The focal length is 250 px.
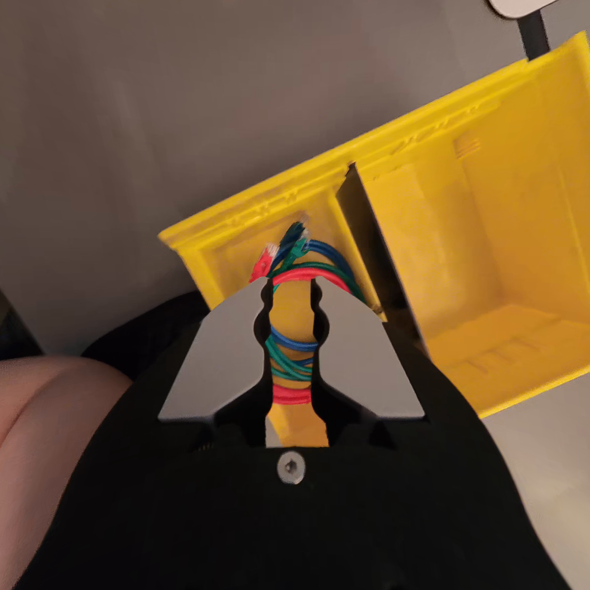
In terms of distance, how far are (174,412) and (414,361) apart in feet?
0.236

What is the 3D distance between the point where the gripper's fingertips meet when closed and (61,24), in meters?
0.323

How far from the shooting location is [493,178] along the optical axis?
228 millimetres

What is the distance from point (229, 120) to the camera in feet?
0.788

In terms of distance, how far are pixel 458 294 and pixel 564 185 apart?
122mm

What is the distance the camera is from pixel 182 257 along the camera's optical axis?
0.205 meters

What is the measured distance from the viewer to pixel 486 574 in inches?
1.50

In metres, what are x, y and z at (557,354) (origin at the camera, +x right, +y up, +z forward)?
(0.207, -0.047, 0.196)

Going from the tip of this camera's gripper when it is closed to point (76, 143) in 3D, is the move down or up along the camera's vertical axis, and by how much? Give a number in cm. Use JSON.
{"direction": "up", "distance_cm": 13.8}

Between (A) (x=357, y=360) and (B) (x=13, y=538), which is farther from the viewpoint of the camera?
(B) (x=13, y=538)

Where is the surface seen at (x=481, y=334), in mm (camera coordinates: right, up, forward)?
(189, -40, 251)

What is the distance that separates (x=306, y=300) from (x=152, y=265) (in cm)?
16.4

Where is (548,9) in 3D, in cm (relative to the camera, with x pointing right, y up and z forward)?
(24.3, 27.4, 23.7)

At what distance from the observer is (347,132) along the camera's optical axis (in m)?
0.247

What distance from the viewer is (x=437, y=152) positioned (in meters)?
0.247

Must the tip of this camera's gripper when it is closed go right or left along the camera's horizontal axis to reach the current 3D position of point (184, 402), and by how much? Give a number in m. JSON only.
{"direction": "left", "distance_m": 0.028}

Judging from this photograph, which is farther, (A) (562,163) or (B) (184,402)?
(A) (562,163)

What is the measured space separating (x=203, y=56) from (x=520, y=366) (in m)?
0.389

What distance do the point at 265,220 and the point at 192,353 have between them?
155 millimetres

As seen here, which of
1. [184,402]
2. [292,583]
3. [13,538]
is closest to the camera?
[292,583]

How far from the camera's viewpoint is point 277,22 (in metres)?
0.229

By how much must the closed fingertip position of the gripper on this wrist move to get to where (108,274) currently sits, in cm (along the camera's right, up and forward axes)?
(-19.1, 1.4, 11.1)

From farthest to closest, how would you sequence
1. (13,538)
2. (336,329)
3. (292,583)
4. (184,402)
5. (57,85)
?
(57,85), (13,538), (336,329), (184,402), (292,583)

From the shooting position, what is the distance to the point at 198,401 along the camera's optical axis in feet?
0.221

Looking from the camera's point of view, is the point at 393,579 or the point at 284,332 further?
the point at 284,332

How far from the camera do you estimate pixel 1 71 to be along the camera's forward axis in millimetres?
225

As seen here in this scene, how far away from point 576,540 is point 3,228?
796 mm
